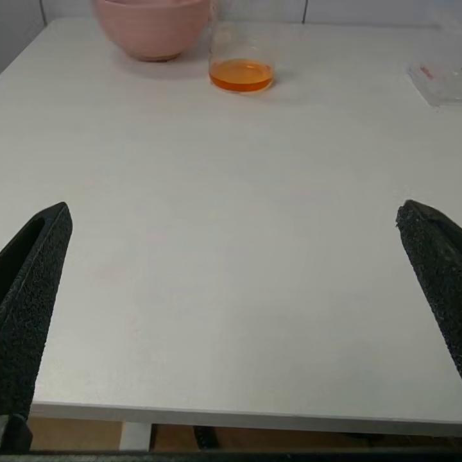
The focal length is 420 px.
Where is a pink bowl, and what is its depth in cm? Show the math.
Position in the image: (154, 27)
Edge pixels: (104, 30), (201, 30)
Apparent size = 201 - 104 = 97 px
True size ~ 11.4 cm
Depth = focal length * true size / apparent size = 420 * 11.4 / 97 = 49.4 cm
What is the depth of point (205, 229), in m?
0.30
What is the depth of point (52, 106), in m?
0.43
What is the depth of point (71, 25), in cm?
58.3
